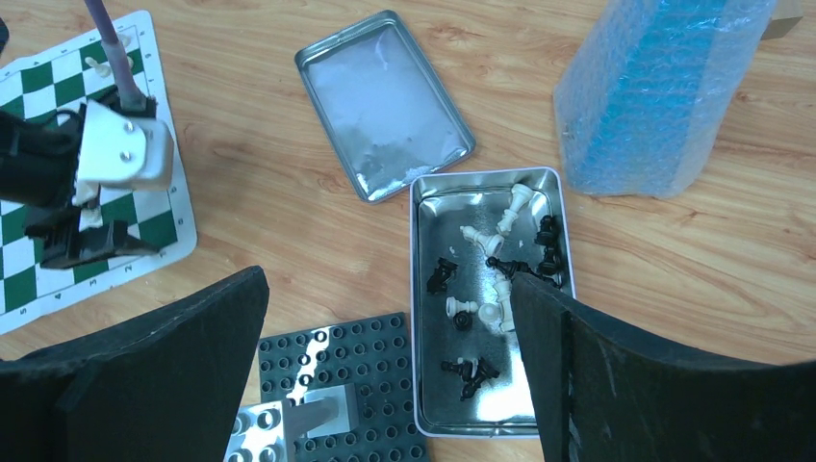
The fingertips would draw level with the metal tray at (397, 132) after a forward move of 244 mm.
